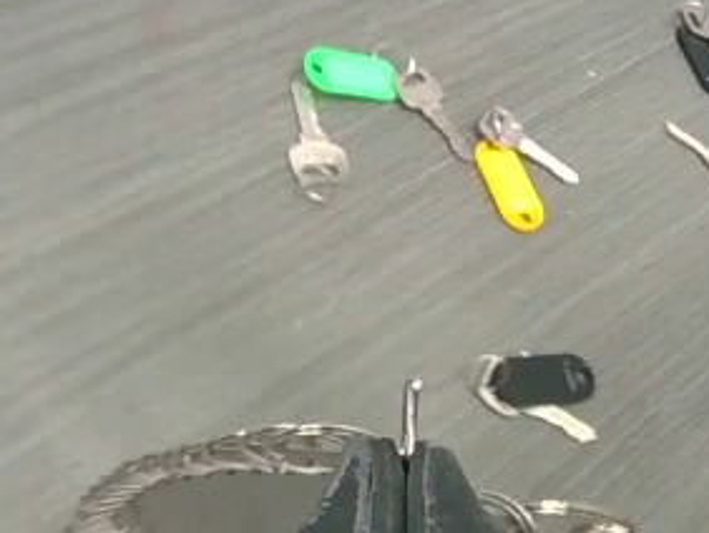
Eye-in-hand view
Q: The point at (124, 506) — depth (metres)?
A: 0.327
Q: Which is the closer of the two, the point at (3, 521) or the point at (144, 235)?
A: point at (3, 521)
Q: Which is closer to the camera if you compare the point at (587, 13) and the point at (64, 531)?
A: point at (64, 531)
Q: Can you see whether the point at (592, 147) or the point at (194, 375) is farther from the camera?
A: point at (592, 147)
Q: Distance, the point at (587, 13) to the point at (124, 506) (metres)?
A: 0.349
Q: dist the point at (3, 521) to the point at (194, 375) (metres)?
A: 0.080
